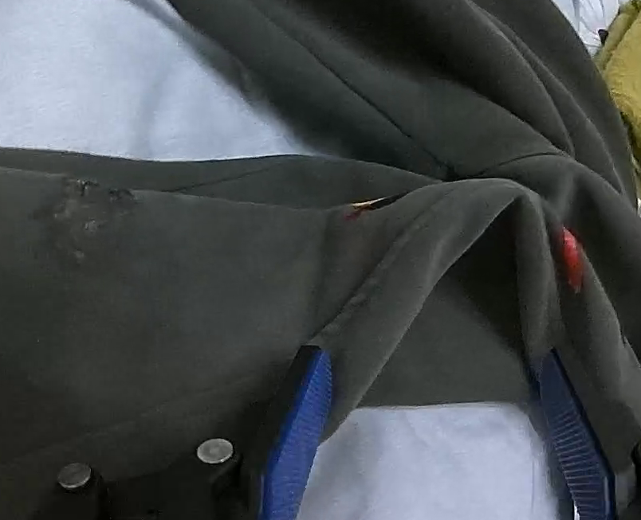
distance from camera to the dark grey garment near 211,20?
15.9cm.
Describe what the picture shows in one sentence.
A gripper with two blue-padded fingers is over a crumpled dark grey garment with a dark, scuffed patch and some red marks, lying on a white surface.
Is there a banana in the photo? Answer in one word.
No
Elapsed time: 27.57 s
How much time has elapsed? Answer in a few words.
27.57 s
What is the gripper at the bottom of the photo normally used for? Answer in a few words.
Grasping and holding objects
